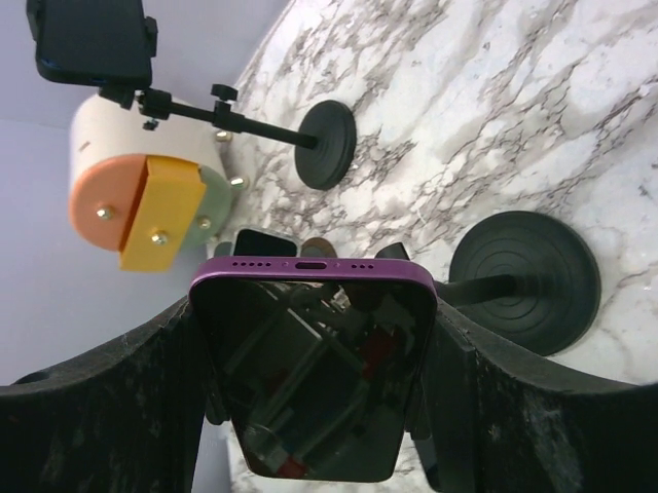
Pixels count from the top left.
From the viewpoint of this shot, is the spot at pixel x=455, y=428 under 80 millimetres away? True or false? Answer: False.
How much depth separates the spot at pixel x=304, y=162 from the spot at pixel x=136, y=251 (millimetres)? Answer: Around 111 millimetres.
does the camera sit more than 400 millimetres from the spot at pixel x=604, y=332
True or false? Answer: False.
